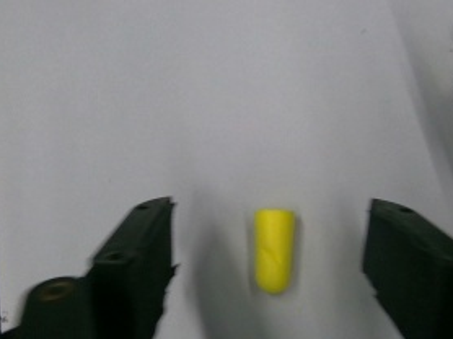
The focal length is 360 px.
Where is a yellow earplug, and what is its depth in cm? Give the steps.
Location: (276, 250)
Edges: (274, 209), (274, 294)
Size in pixels = 294 - 209 = 85 px
Actual size ≈ 2.6 cm
Distance from the camera = focal length × actual size / size in pixels = 360 × 2.6 / 85 = 11.0 cm
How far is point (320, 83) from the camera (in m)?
0.12
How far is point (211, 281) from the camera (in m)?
0.12
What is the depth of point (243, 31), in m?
0.13
